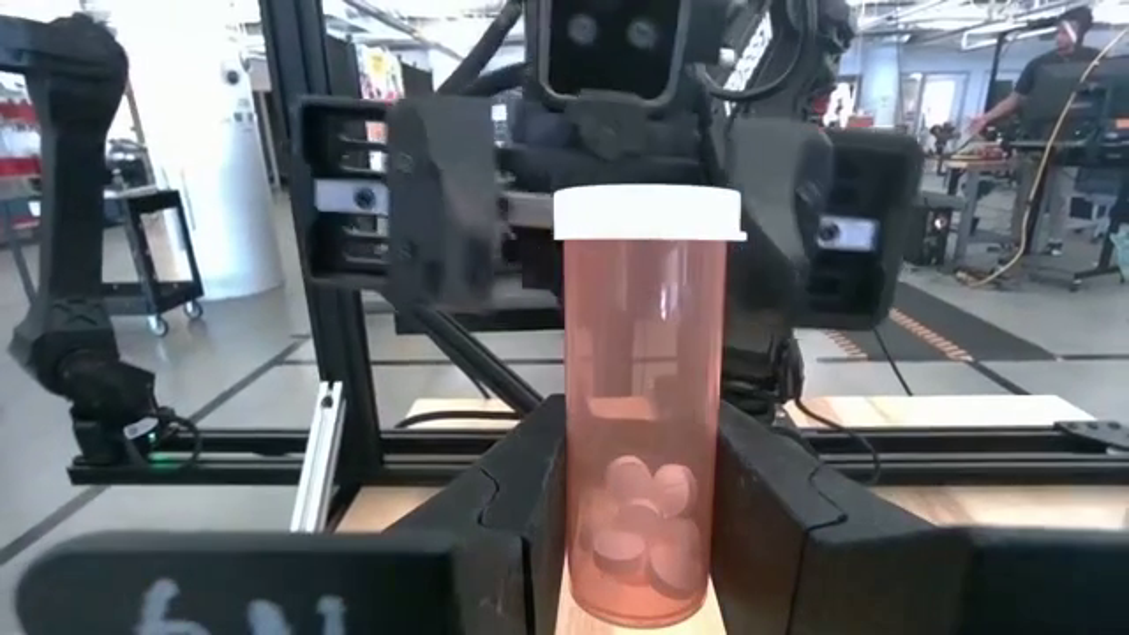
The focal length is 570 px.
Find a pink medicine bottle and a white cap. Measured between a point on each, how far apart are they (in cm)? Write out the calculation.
Pink medicine bottle: at (644, 235), depth ≈ 7.8 cm
White cap: at (602, 212), depth ≈ 7.9 cm
Difference in the image plane ≈ 0.7 cm
Depth difference = 7.9 - 7.8 = 0.1 cm
Straight-line distance = sqrt(difference in the image plane^2 + depth difference^2) = sqrt(0.7^2 + 0.1^2) = 0.7 cm
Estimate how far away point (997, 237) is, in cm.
430.1
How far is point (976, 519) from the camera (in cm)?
47.4
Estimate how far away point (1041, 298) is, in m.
3.71
